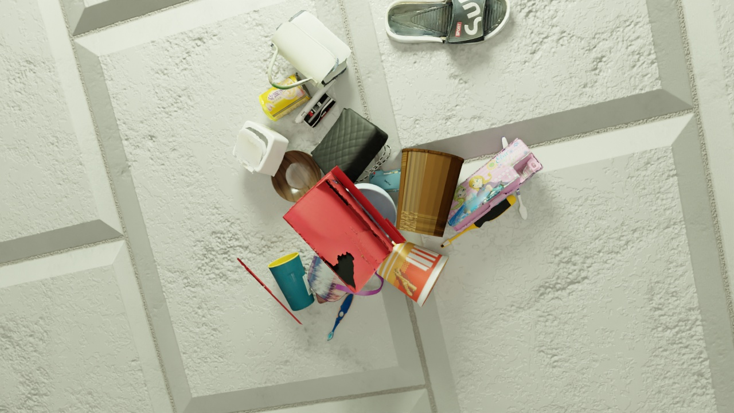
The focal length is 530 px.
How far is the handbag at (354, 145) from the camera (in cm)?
117.1
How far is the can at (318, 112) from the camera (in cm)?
118.5
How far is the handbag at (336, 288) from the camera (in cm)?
120.6
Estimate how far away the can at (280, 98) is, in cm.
117.6
